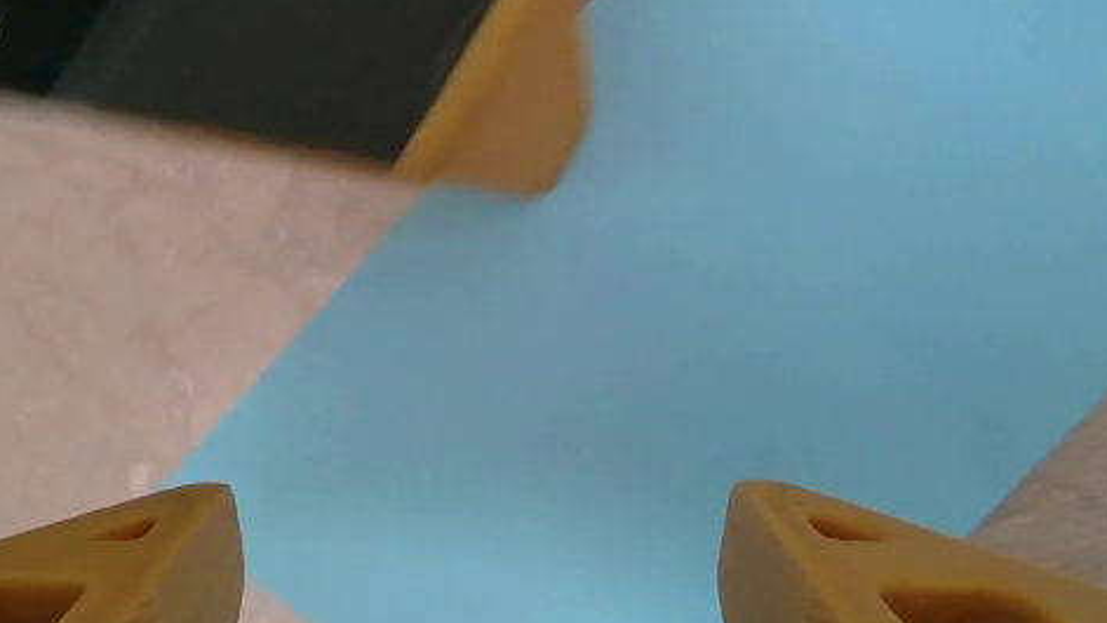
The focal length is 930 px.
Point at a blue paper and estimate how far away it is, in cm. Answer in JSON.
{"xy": [896, 191], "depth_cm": 15.5}
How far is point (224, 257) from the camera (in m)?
0.195
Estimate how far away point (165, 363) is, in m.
0.196
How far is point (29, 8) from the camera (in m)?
0.092
